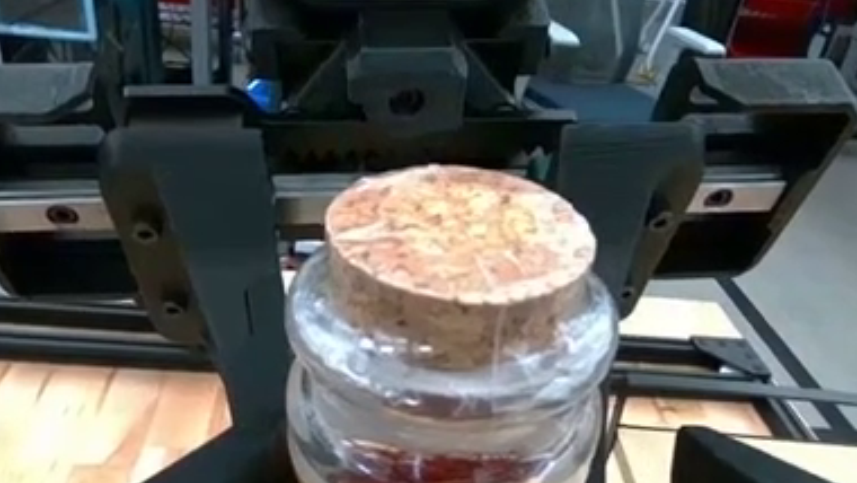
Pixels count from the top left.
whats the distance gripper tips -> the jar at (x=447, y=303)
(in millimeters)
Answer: Roughly 42 millimeters.
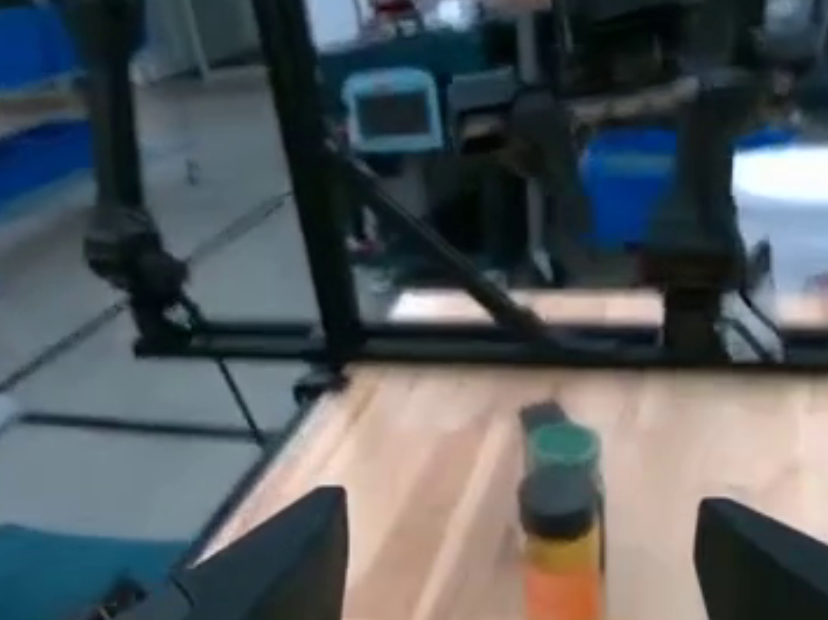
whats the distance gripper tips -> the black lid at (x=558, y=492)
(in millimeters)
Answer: Roughly 327 millimeters.
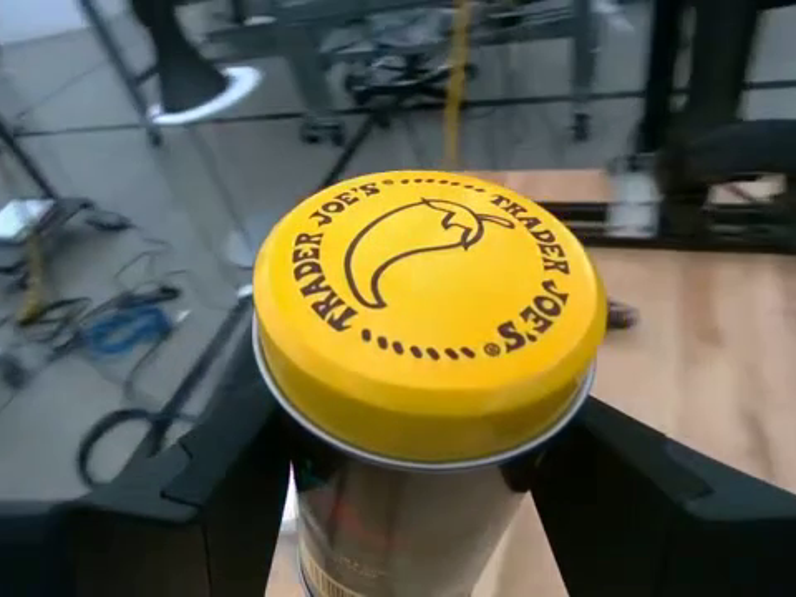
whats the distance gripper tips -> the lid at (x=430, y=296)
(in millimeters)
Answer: Roughly 46 millimeters.
